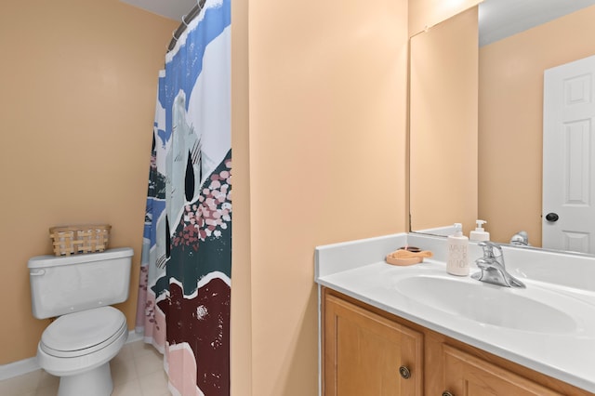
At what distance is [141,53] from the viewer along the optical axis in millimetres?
2211

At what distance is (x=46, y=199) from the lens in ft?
6.23

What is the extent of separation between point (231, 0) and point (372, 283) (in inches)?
46.7

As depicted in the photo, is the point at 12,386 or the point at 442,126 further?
the point at 12,386

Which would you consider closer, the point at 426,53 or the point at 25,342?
the point at 426,53

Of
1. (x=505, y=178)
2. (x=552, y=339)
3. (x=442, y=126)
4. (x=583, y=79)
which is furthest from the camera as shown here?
(x=442, y=126)

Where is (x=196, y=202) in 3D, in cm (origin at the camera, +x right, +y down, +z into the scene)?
(-48, 2, 134)

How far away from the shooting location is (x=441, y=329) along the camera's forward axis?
70 cm

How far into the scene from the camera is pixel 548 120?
39.1 inches

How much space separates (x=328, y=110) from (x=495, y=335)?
0.88m

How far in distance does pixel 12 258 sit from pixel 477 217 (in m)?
2.70

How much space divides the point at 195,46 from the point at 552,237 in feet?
5.59

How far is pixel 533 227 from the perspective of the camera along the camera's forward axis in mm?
1041

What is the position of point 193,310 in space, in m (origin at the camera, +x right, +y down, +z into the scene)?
(-0.51, 0.55, 1.37)

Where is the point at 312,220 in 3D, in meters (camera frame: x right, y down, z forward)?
(0.06, 0.09, 1.08)

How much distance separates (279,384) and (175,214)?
104cm

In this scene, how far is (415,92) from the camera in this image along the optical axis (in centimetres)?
139

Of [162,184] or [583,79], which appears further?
[162,184]

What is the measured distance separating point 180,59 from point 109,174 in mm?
1102

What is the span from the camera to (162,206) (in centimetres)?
202

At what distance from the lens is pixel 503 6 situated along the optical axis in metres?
1.10

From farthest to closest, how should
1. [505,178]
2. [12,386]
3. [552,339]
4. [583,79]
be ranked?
[12,386] → [505,178] → [583,79] → [552,339]

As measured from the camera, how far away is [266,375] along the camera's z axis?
0.98 metres
